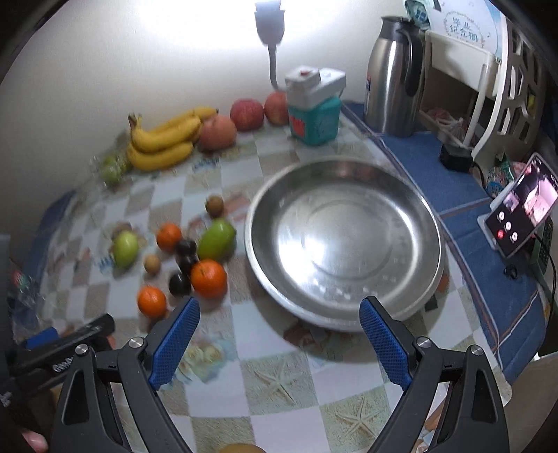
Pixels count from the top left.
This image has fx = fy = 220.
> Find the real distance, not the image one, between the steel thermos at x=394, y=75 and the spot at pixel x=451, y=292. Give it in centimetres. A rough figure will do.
39 centimetres
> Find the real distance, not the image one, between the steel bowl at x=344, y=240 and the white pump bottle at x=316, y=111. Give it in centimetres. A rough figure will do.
21 centimetres
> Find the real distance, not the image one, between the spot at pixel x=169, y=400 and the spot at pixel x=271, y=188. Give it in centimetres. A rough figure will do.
29 centimetres
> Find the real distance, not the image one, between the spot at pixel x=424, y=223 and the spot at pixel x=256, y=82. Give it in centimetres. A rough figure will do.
46 centimetres
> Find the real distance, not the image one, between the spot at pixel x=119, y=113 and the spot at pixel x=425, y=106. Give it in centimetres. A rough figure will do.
86 centimetres
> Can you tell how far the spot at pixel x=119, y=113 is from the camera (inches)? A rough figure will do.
14 inches
